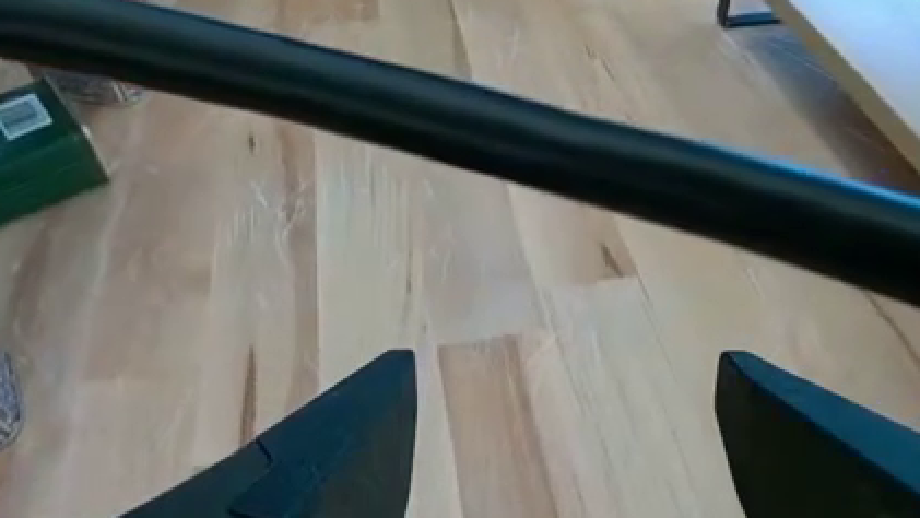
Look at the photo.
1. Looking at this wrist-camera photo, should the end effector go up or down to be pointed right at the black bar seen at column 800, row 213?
Up.
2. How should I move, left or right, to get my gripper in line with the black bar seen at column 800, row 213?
Right.
